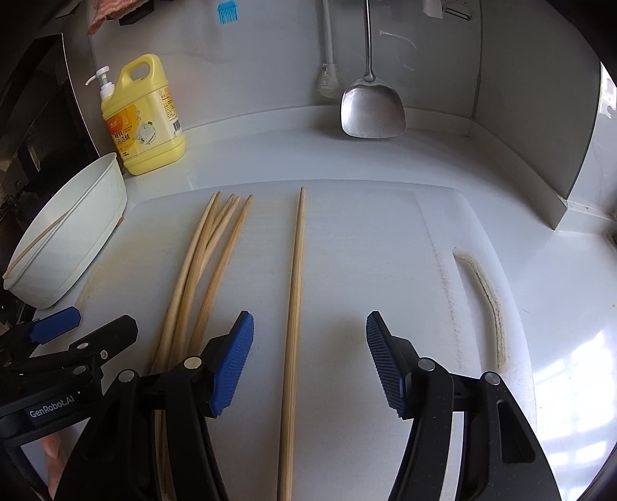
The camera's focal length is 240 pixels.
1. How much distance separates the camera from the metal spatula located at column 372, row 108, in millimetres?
271 millimetres.
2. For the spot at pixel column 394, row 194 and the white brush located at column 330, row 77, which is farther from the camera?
The white brush located at column 330, row 77 is deeper.
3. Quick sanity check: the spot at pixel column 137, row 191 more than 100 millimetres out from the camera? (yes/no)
yes
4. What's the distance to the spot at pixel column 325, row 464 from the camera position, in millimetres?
82 millimetres or so.
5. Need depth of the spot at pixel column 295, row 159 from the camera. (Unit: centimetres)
Maybe 27.8 centimetres.
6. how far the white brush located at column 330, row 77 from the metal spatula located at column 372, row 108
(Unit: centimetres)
Close to 9.6 centimetres.
